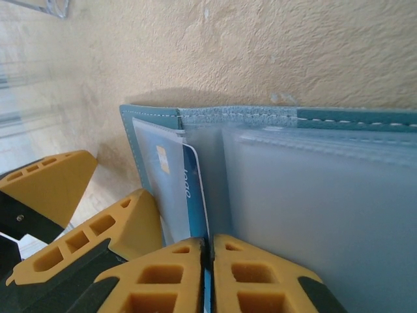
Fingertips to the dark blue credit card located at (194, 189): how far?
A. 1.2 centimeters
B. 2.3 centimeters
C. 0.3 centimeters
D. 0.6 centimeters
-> B. 2.3 centimeters
